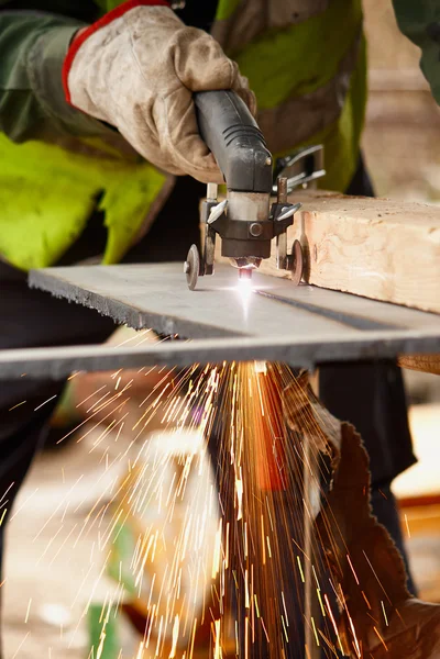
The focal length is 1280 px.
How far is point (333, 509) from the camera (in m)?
1.172
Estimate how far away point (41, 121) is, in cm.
130.0
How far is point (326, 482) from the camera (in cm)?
119.0
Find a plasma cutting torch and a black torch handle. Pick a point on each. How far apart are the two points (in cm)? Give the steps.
Plasma cutting torch: pixel (246, 190), depth ≈ 98.8 cm
Black torch handle: pixel (234, 141), depth ≈ 99.3 cm
Offset across the image ≈ 4.0 cm
Depth offset = 99.3 - 98.8 = 0.5 cm
Distance = √(offset across the image² + depth offset²) = √(4.0² + 0.5²) = 4.0 cm
